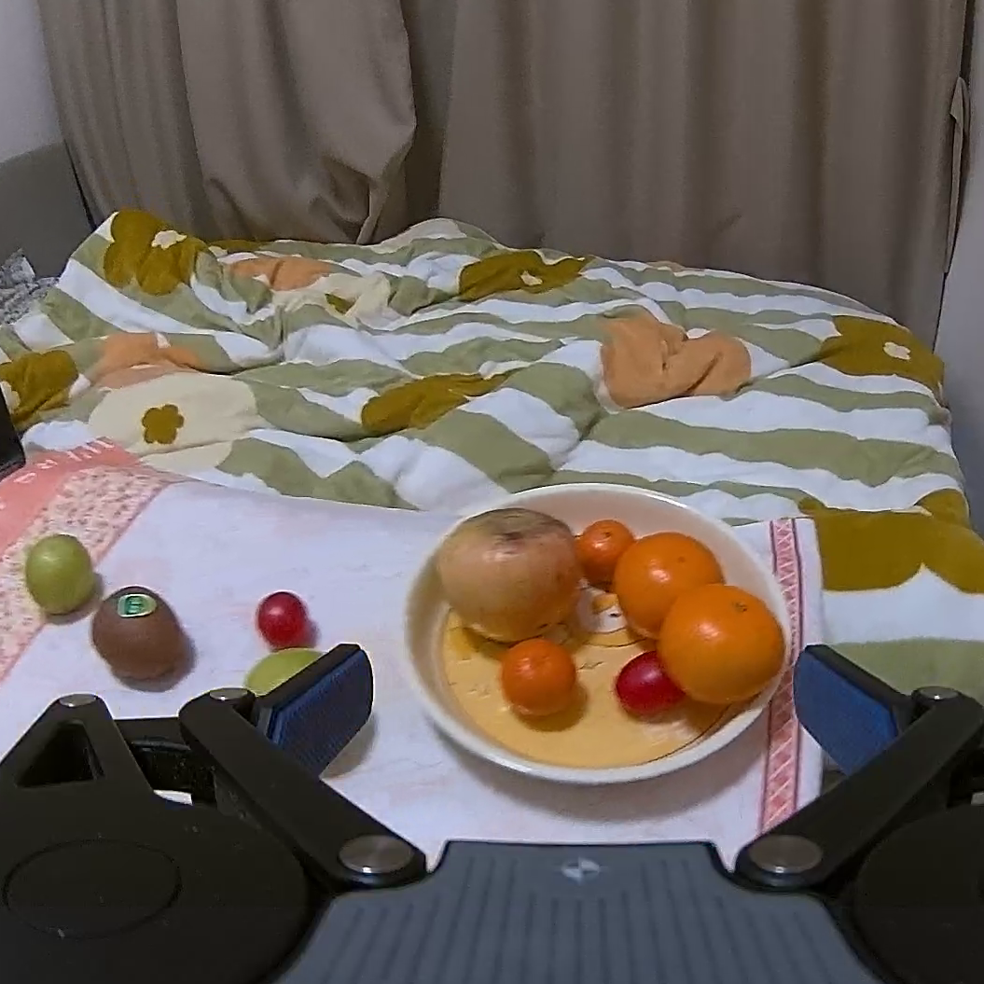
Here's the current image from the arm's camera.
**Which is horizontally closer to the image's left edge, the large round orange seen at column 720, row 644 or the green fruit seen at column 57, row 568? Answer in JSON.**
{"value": "the green fruit"}

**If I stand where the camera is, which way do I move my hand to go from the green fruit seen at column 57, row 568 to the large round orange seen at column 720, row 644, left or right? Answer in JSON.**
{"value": "right"}

